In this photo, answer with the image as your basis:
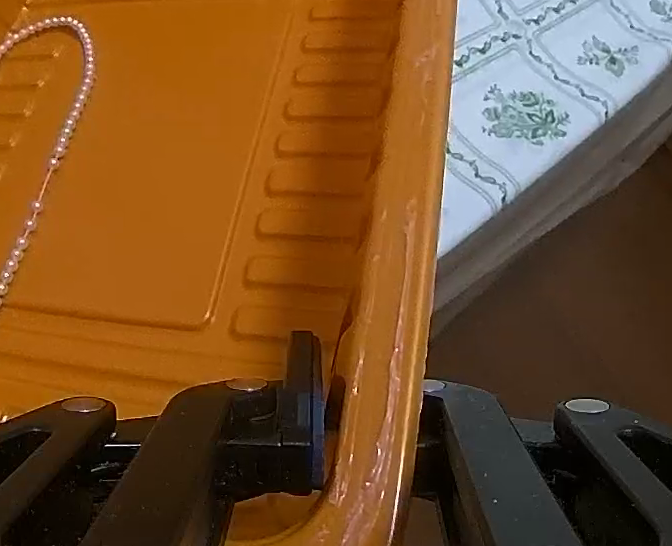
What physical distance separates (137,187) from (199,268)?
0.122 ft

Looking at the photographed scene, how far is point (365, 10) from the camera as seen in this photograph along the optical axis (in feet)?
0.733

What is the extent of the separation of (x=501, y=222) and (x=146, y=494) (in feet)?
1.042

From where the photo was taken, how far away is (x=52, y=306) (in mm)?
202

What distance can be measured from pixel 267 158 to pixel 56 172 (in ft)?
0.231

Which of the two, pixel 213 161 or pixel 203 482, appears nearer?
pixel 203 482

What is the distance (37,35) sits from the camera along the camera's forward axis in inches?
10.22

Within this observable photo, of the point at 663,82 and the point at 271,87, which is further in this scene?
the point at 663,82

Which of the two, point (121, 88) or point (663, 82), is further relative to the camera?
point (663, 82)

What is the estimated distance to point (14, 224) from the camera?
21.9cm

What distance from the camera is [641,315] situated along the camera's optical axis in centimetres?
106.6

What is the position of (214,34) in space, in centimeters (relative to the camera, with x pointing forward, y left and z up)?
(24.2, 4.1, 8.0)

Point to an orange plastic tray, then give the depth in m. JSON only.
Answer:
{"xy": [171, 181], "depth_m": 0.217}

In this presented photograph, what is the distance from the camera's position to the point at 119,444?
87 mm

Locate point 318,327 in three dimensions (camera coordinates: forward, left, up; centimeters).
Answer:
(17.1, 0.4, -1.3)

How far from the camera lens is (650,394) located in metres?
1.018

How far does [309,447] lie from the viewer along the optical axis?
90mm
